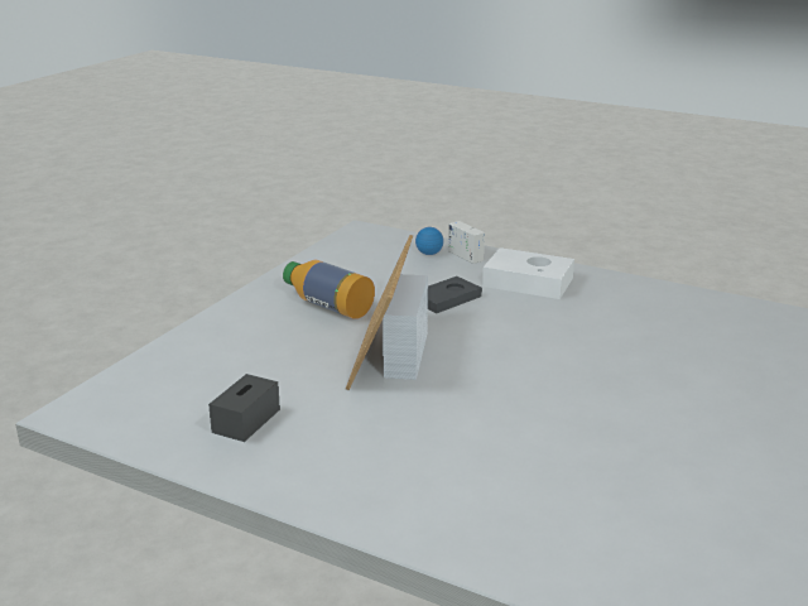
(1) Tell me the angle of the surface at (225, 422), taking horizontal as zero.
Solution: 90 degrees
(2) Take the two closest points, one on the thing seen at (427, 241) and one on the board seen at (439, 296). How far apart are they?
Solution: 9 cm
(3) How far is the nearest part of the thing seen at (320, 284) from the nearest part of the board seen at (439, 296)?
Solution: 5 cm
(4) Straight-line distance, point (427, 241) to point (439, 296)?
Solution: 15 cm
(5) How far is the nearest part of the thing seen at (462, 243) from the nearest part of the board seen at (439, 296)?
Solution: 7 cm
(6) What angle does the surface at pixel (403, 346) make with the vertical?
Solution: 0 degrees
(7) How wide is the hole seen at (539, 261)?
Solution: 3 cm
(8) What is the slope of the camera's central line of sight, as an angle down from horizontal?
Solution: 26 degrees
